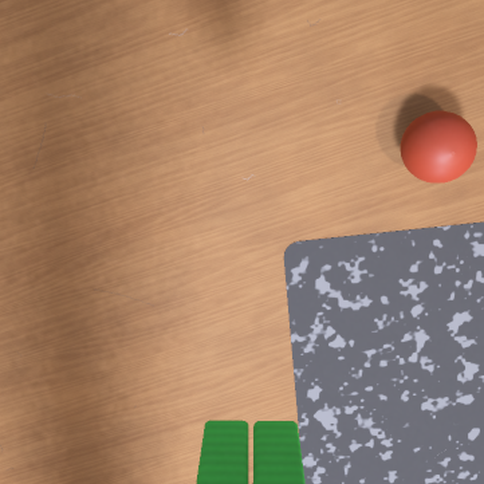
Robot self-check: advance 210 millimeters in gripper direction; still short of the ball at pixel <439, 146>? no
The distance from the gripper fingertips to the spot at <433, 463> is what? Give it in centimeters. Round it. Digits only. 31
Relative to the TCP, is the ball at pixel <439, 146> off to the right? yes
